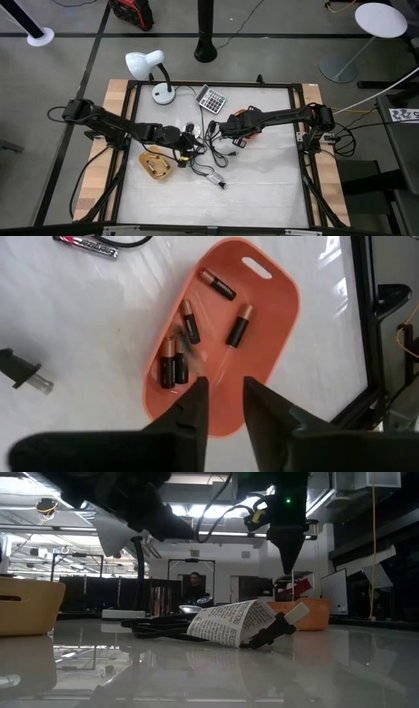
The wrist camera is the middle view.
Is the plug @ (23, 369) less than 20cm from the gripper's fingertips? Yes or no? Yes
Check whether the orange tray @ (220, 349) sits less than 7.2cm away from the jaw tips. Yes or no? No
